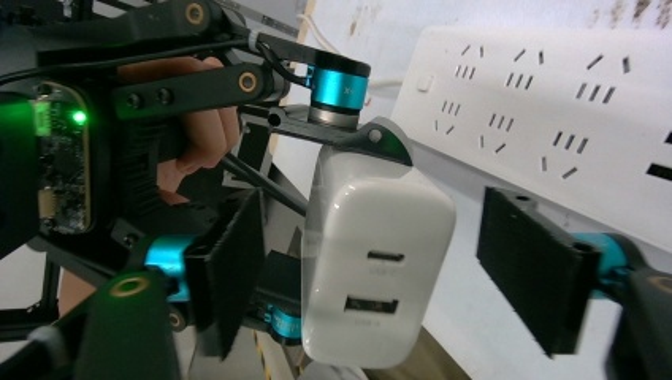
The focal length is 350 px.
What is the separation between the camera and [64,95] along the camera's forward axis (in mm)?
86

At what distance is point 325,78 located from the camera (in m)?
0.080

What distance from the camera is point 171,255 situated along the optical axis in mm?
82

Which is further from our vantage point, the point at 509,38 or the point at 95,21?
the point at 509,38

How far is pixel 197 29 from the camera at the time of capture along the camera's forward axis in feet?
0.261

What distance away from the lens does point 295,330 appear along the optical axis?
0.098 meters

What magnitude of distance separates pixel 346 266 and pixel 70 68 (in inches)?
3.44

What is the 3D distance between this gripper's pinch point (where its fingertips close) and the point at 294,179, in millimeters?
397

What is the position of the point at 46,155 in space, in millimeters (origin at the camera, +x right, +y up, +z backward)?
(-76, 9, -90)

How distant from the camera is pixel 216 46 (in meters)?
0.084

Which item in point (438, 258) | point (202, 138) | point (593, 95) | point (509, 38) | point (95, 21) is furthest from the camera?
point (509, 38)

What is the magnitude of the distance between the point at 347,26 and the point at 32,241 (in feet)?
1.342

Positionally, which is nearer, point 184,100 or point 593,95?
point 184,100

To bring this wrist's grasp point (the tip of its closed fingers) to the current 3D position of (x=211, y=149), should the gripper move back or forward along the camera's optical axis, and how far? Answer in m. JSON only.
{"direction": "forward", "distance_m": 0.036}

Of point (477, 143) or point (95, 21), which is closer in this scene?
point (95, 21)

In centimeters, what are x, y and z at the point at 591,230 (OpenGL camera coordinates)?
(13.8, -2.2, -18.4)

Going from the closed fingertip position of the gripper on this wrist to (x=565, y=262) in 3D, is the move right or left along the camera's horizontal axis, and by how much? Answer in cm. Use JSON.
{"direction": "right", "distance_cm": 4.2}

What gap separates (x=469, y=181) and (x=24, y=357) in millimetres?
248

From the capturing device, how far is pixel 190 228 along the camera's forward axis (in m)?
0.106

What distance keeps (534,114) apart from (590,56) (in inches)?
1.41

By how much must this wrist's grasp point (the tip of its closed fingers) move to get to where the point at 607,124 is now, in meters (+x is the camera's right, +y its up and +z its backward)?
(0.119, 0.037, -0.048)

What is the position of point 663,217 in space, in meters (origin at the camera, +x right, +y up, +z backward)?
(0.134, -0.012, -0.140)

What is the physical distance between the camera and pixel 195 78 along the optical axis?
82 millimetres

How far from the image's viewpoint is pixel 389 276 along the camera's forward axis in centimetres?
6.3

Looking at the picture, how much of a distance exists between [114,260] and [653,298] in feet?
0.432

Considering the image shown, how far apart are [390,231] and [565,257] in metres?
0.045

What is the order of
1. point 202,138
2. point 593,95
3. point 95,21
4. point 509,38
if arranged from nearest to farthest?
point 95,21, point 202,138, point 593,95, point 509,38
